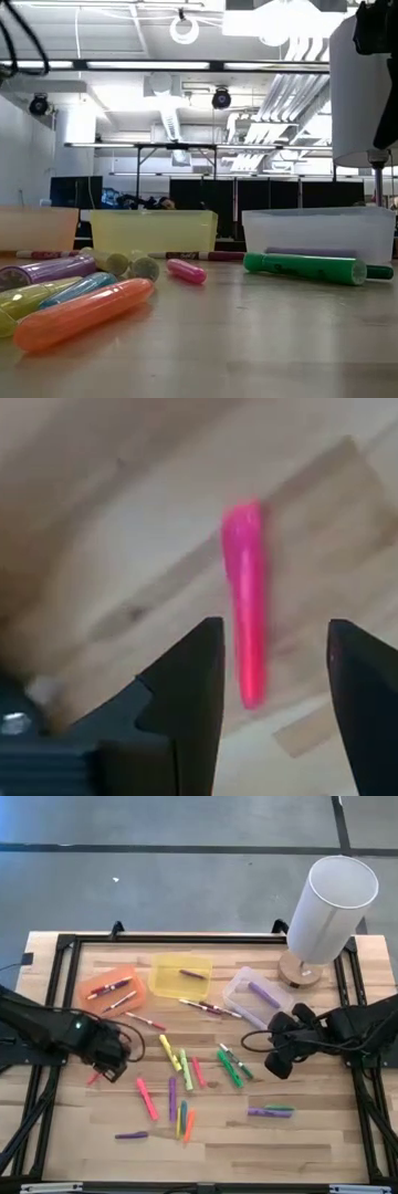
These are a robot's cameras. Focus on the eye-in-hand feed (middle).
- is the pink marker seen at [245, 594] thinner than 1.2 in across
= yes
- I want to know how far the pink marker seen at [245, 594] is from the camera. Give it in inches. Digits only.
= 7.2
